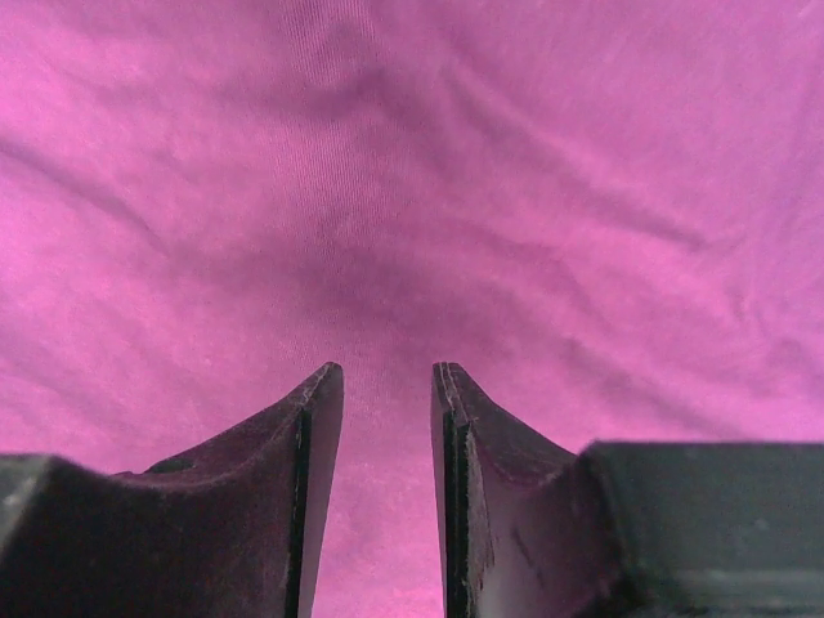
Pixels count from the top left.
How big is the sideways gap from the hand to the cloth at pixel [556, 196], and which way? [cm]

right by 5.1cm

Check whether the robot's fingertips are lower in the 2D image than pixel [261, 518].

no

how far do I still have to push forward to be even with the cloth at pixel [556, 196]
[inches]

approximately 1.5in

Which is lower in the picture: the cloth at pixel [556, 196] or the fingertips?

the fingertips

